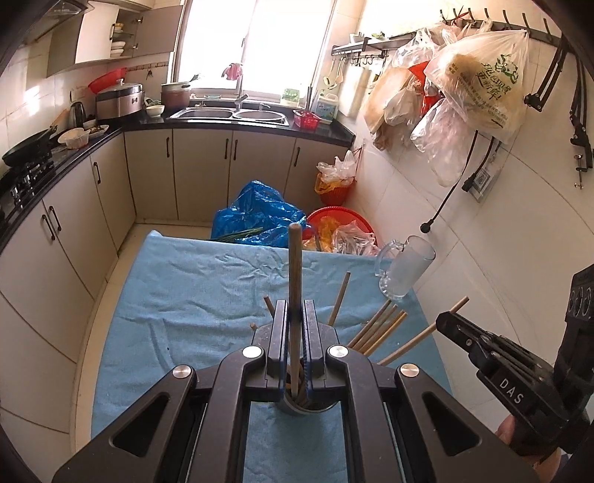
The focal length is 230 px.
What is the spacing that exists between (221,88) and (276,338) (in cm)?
192.2

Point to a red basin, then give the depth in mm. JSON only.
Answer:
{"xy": [342, 219], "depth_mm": 965}

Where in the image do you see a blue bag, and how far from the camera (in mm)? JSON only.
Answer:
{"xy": [259, 211], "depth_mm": 851}

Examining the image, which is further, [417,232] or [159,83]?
[159,83]

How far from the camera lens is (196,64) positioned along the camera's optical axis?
1208mm

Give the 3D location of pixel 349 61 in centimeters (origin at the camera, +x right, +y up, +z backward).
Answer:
(37.9, 129.4, -115.9)

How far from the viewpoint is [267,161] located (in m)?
1.279

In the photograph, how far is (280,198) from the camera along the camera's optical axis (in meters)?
0.861

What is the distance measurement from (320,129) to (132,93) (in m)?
1.217

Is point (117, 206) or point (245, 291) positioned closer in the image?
point (245, 291)

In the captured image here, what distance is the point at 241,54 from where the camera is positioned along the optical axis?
1.226 m

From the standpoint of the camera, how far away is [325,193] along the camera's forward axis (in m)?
1.214

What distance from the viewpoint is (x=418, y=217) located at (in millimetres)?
716

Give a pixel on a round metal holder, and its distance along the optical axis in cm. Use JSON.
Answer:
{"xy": [306, 407], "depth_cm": 23.2}

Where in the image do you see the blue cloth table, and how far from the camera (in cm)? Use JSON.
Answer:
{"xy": [208, 282], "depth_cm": 44.1}

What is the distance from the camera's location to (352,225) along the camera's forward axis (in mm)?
950

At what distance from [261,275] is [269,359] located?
0.419m

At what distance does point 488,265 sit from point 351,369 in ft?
1.960

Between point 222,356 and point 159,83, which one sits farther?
point 159,83

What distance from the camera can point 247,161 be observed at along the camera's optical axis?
1.265 metres

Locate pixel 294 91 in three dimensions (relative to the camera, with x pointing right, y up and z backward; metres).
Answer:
(-0.003, 1.181, -1.444)
